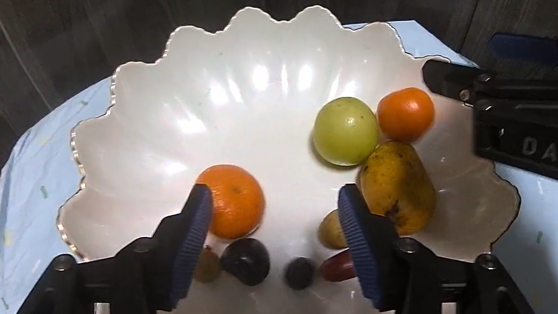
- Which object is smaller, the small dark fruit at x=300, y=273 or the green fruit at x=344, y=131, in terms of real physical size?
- The small dark fruit.
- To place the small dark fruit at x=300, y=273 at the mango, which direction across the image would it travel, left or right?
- Right.
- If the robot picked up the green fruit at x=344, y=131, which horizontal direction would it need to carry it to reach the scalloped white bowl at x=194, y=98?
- Left.
